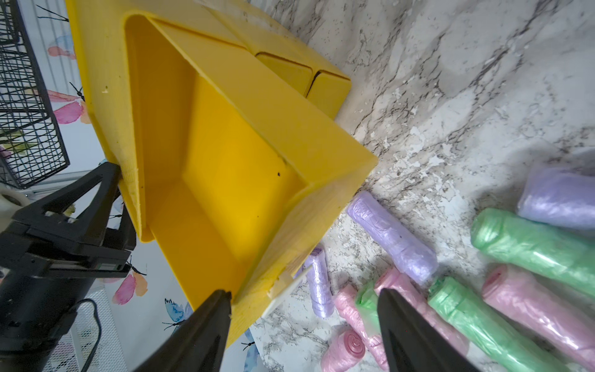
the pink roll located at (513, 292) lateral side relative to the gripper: Right.
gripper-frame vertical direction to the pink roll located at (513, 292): Down.
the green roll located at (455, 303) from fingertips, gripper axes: 154 mm right, 102 mm down, 74 mm forward.
